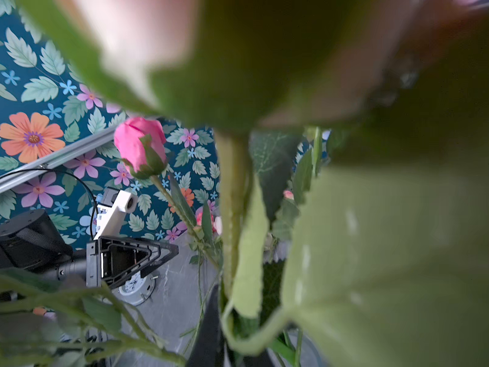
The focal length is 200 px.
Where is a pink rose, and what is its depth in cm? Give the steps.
Pixel: (137, 127)
Opposite edges: (120, 154), (165, 138)
Apparent span = sqrt((165 - 120)**2 + (154 - 138)**2) = 48 px
Actual span ~ 4.7 cm
Depth = focal length * actual span / apparent span = 200 * 4.7 / 48 = 19.6 cm
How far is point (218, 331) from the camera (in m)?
0.069
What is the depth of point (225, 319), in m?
0.073
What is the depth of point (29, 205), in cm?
53.8
